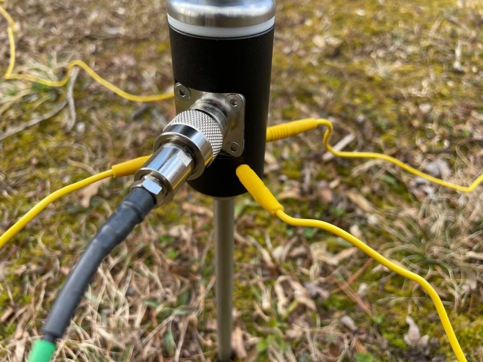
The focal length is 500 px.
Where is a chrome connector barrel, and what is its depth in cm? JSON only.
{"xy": [182, 152], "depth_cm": 16.4}
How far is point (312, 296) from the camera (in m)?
0.334
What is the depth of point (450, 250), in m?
0.335
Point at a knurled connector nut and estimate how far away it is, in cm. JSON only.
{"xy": [195, 137], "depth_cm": 16.5}
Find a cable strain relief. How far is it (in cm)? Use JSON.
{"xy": [290, 128], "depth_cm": 22.6}
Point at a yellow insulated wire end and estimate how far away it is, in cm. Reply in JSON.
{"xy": [258, 189], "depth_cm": 18.7}
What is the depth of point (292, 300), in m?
0.332
